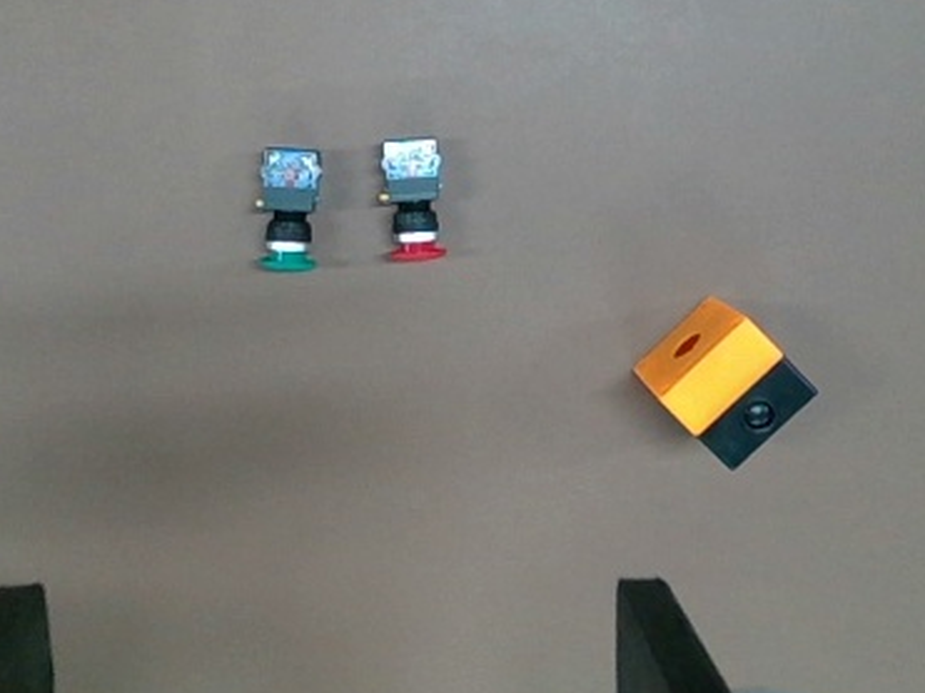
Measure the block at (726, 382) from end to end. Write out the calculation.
Real size ≈ 8.7 cm
Endpoints: (677, 329), (774, 433)
Apparent size = √((774 - 677)² + (433 - 329)²) = 142 px
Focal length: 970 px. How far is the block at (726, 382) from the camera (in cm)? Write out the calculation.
Distance = focal length × real size / apparent size = 970 × 8.7 / 142 = 59.4 cm
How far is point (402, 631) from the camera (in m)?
0.682
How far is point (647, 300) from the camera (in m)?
0.647
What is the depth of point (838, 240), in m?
0.638
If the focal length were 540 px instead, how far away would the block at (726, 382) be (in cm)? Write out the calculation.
Distance = focal length × real size / apparent size = 540 × 8.7 / 142 = 33.1 cm
